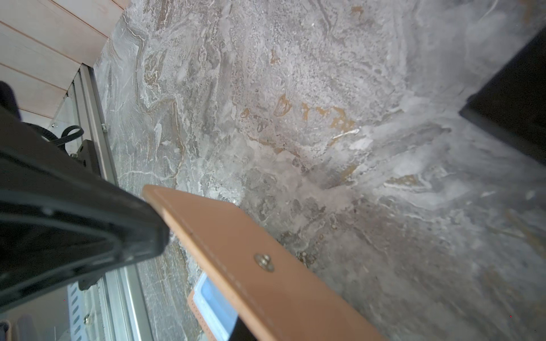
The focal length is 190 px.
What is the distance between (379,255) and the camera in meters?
0.10

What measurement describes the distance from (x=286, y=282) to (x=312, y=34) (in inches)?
5.99

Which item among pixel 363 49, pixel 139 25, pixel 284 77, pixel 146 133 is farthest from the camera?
pixel 139 25

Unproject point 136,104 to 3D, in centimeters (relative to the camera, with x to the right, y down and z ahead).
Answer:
(-16.6, -8.0, 25.6)

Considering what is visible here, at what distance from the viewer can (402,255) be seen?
9.4 centimetres

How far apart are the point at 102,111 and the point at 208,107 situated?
0.24 meters

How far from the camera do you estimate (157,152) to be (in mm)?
214

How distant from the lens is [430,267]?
0.09 m

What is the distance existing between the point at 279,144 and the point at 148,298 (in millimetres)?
182

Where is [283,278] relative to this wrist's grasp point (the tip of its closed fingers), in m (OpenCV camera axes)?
(0.010, -0.009, -0.018)

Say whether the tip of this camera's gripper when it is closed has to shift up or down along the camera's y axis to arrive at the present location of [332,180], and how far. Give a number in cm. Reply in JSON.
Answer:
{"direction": "up", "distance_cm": 4.3}

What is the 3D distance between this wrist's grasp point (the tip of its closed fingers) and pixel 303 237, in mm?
39

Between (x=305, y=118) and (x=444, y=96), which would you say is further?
(x=305, y=118)

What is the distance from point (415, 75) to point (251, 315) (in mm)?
133

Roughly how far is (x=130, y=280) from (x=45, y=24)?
0.46m

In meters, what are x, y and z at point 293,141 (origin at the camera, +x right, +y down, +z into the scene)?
(0.023, -0.017, 0.134)

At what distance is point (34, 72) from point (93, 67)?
0.13 m

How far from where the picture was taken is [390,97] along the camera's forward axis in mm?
109

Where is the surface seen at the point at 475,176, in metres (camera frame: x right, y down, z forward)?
(0.098, 0.004, 0.086)

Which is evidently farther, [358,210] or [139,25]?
[139,25]

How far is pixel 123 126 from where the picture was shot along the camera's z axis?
266 mm

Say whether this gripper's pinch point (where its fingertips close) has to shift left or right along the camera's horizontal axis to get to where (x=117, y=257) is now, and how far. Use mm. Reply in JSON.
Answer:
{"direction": "left", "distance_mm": 50}

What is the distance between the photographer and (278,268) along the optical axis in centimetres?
8.2

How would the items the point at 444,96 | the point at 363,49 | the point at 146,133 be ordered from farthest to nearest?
the point at 146,133, the point at 363,49, the point at 444,96

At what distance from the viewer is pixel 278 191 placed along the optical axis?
0.436ft

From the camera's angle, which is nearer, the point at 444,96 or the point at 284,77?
the point at 444,96

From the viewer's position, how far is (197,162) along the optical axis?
179 millimetres
